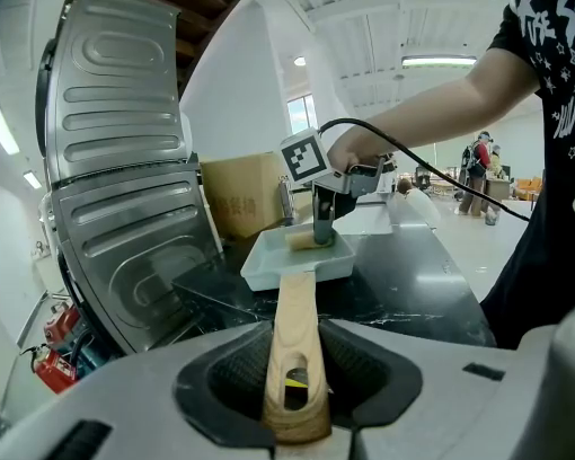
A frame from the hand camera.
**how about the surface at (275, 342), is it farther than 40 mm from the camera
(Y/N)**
Y

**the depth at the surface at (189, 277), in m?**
0.325

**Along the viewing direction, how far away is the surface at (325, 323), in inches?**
3.8

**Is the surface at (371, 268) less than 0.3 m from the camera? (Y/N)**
Y

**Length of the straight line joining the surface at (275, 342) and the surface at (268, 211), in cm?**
69.0

